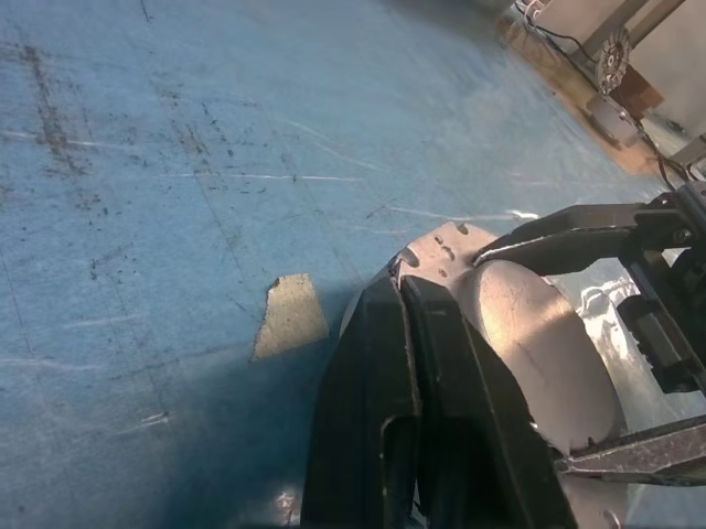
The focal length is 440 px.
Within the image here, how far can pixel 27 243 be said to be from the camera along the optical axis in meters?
0.10

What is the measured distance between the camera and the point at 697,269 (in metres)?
0.14

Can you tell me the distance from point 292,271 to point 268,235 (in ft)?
0.05

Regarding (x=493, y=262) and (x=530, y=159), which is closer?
(x=493, y=262)

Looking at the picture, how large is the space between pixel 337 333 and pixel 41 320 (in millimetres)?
77

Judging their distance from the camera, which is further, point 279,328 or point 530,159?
point 530,159

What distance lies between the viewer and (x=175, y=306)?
0.371ft

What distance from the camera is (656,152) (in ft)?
2.31

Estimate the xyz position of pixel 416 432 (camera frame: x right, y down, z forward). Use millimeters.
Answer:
(9, 24, 62)

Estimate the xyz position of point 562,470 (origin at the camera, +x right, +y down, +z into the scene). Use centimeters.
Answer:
(4.7, 4.6, 9.7)

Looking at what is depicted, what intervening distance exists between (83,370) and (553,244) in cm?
13.6

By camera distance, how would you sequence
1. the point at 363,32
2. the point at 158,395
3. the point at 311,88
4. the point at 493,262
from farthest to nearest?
the point at 363,32 > the point at 311,88 > the point at 493,262 > the point at 158,395

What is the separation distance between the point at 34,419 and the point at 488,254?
11.8 centimetres

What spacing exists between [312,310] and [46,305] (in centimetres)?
6.9

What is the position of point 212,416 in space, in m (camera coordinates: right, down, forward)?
(-0.033, 0.036, 0.102)

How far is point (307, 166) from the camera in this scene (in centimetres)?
18.1

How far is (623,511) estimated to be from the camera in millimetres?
105

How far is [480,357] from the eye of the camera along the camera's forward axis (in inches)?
2.68

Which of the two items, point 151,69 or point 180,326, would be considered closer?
point 180,326

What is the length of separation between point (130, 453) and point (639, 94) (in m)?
0.83

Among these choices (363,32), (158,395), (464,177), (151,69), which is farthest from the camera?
(363,32)

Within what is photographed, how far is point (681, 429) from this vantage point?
4.03 inches

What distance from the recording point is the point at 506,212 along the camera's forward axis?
10.66 inches
